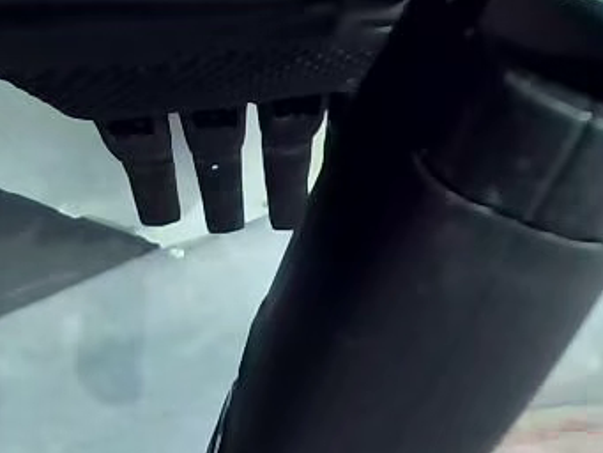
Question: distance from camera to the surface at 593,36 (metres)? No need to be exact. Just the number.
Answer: 0.05

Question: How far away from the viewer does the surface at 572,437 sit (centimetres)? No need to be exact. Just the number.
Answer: 21

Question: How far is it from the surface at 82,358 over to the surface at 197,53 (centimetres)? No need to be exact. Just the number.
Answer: 34

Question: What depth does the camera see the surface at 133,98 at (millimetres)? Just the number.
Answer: 75

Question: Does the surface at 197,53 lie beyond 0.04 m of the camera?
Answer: Yep

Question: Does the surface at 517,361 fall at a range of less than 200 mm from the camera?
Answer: Yep

